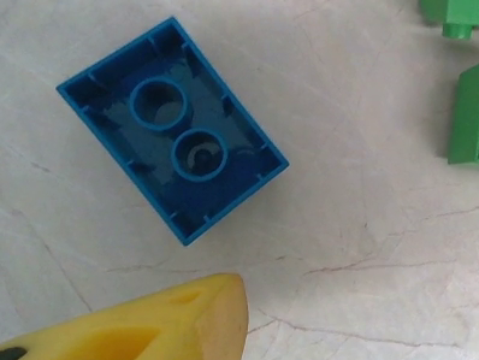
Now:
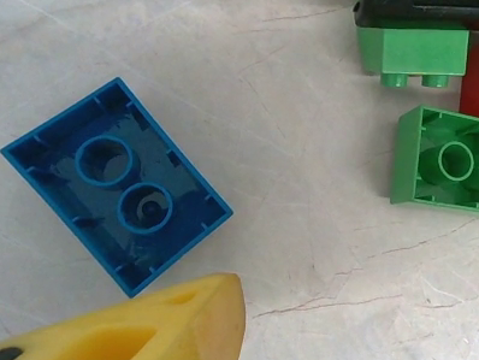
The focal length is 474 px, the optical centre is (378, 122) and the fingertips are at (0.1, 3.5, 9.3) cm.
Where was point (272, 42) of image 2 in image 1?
out of view
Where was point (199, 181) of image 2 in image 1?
[254, 129]
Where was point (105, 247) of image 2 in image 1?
[159, 193]
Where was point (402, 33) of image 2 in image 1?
out of view
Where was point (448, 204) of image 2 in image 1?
out of view
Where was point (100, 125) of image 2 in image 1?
[153, 68]
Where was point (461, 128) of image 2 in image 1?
out of view
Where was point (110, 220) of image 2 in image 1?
[163, 167]
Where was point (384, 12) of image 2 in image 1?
out of view
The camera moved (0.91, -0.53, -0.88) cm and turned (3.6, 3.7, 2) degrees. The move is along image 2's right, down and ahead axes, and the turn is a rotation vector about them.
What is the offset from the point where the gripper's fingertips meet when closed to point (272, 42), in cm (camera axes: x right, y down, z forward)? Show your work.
Match in image 1: out of view, so can't triangulate
Estimated depth ≈ 16.5 cm
Right of the camera = (x − centre x) × depth / focal length = (272 − 378) × 16.5 / 474 = -3.7 cm
Down from the camera = (y − centre y) × depth / focal length = (42 − 122) × 16.5 / 474 = -2.8 cm
Offset = (right, down, depth) − fingertips = (-3.7, -2.8, 16.5) − (0.1, 3.5, 9.3) = (-3.8, -6.3, 7.2) cm
Between the fingers? no
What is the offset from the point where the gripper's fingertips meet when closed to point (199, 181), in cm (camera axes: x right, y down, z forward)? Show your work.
Match in image 1: (254, 129)
Lens distortion: small
Without the rotation = (254, 129) rotated by (-3.6, -3.7, -2) degrees = (221, 164)
Shift in x = 221 − 199 = 22 px
Pixels from centre = 221 − 378 = -157 px
Depth = (focal length × move right − pixels from centre × move ahead) / shift = (474 × 0.91 − (-157) × (-0.88)) / 22 = (431.34 − 138.16) / 22 = 293.18 / 22 = 13.3 cm
Right of the camera = (x − centre x) × depth / focal length = (199 − 378) × 13.3 / 474 = -5.0 cm
Down from the camera = (y − centre y) × depth / focal length = (181 − 122) × 13.3 / 474 = 1.7 cm
Offset = (right, down, depth) − fingertips = (-5.0, 1.7, 13.3) − (0.1, 3.5, 9.3) = (-5.1, -1.8, 4.0) cm
Between the fingers? no
